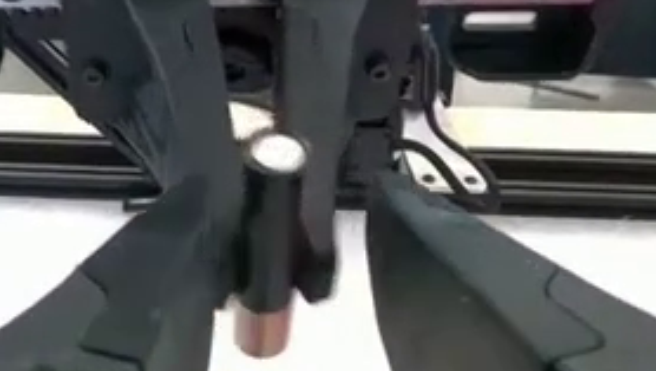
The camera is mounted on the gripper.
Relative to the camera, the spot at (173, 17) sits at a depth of 14 cm.
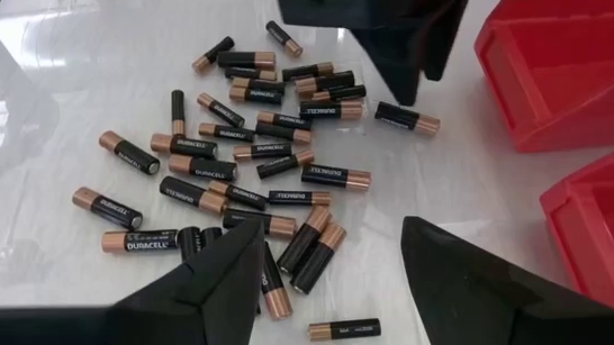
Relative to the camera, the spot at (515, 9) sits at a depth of 26 cm.
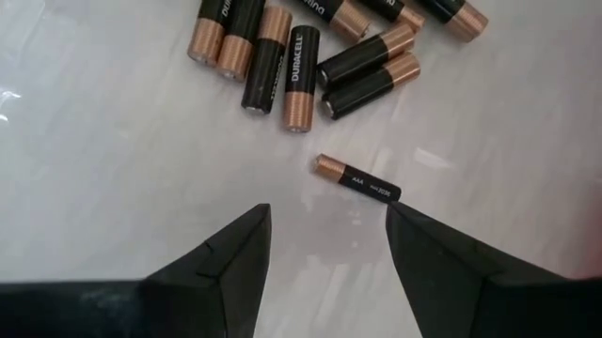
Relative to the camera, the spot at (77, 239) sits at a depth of 14 cm.
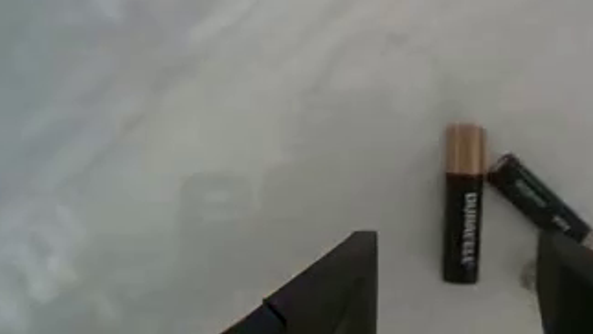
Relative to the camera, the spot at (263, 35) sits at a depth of 17 cm.
